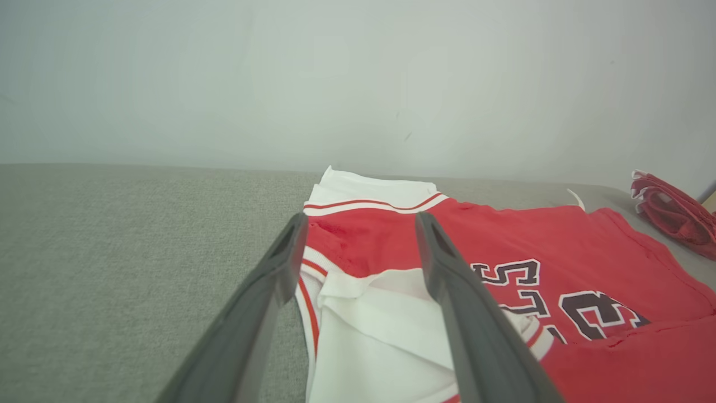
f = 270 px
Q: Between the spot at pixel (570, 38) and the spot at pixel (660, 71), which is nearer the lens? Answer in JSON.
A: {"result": "spot at pixel (570, 38)"}
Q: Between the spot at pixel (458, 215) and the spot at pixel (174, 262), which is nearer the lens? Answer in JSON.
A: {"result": "spot at pixel (174, 262)"}
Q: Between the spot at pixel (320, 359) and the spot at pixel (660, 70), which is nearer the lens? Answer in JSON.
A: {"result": "spot at pixel (320, 359)"}
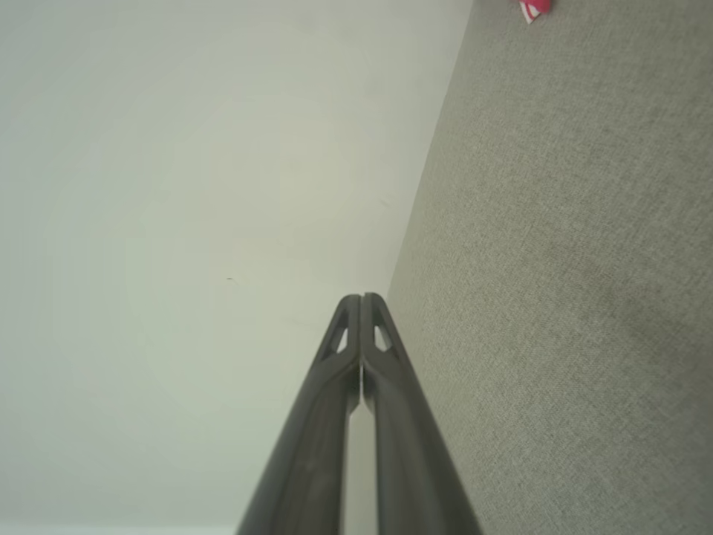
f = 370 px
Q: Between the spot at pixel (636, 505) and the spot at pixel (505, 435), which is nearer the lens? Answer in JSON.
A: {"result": "spot at pixel (636, 505)"}
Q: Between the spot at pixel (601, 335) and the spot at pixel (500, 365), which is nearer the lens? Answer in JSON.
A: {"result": "spot at pixel (601, 335)"}
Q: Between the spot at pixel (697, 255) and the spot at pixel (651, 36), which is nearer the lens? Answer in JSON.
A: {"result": "spot at pixel (697, 255)"}
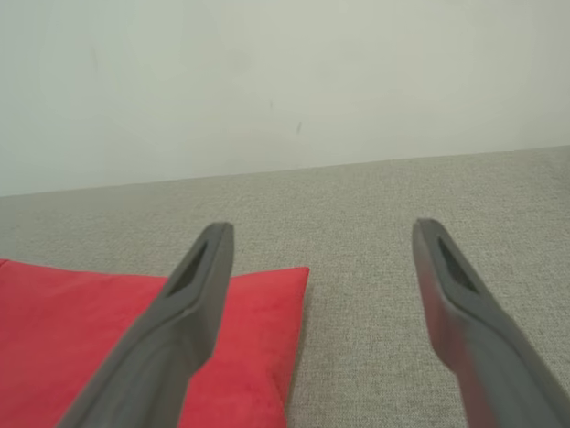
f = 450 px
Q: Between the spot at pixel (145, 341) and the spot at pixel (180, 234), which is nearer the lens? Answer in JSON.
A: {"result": "spot at pixel (145, 341)"}
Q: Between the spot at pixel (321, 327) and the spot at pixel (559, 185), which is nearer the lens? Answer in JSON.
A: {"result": "spot at pixel (321, 327)"}
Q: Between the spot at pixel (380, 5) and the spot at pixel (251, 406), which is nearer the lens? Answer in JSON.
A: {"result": "spot at pixel (251, 406)"}
